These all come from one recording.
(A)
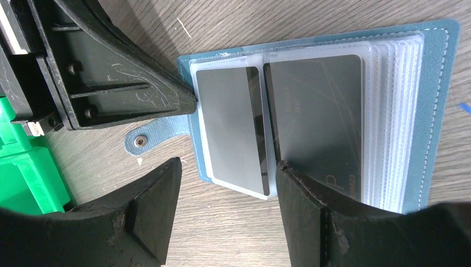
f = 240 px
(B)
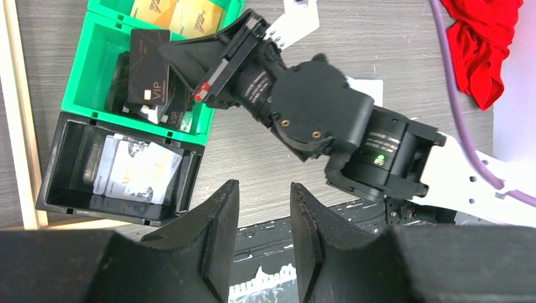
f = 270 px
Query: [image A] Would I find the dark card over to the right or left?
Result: right
